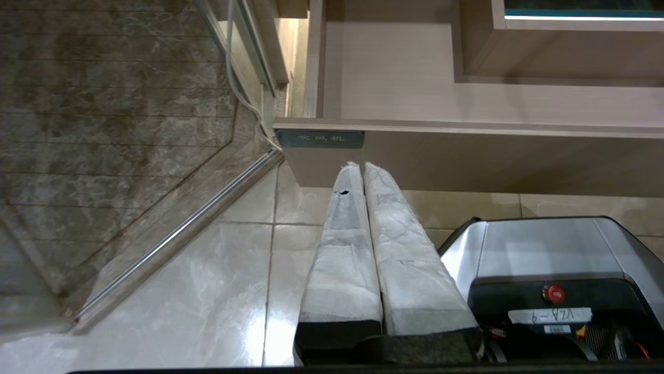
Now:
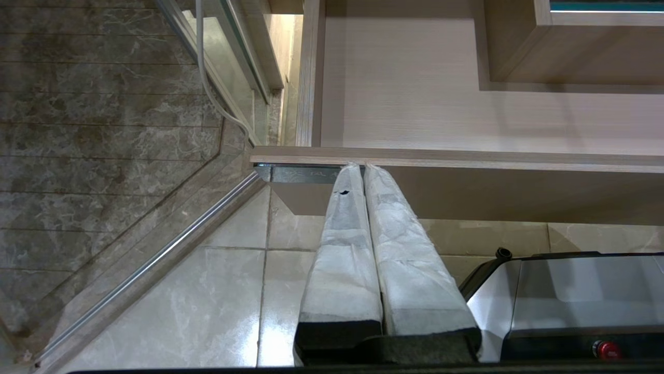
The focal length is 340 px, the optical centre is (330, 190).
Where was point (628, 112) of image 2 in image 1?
[577, 101]
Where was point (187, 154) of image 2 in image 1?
[203, 141]
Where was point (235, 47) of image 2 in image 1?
[249, 46]
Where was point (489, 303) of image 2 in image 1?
[461, 255]
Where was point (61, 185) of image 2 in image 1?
[93, 167]
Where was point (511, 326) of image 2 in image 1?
[477, 273]
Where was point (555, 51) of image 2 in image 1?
[512, 50]
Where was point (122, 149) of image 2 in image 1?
[146, 136]
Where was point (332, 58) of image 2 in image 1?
[332, 56]
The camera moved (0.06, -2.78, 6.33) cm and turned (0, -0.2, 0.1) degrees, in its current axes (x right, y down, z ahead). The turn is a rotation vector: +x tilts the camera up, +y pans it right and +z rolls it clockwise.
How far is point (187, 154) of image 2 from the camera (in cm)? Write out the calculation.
Match in image 1: (203, 141)
Lens distortion: small
Without the rotation = (203, 141) rotated by (0, 0.2, -0.1) degrees = (204, 141)
Shift in x = 204 - 187 = 17 px
Pixels from centre = 204 - 330 = -126 px
Depth = (focal length * move right - pixels from centre * move ahead) / shift = (340 * 0.06 - (-126) * 6.33) / 17 = (20.4 - (-797.58)) / 17 = 817.98 / 17 = 48.1 cm
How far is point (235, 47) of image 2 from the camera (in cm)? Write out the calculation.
Match in image 1: (249, 46)
Lens distortion: small
Without the rotation = (249, 46) rotated by (0, 0.2, -0.1) degrees = (250, 46)
Shift in x = 250 - 235 = 15 px
Pixels from centre = 250 - 330 = -80 px
Depth = (focal length * move right - pixels from centre * move ahead) / shift = (340 * 0.06 - (-80) * 6.33) / 15 = (20.4 - (-506.4)) / 15 = 526.8 / 15 = 35.1 cm
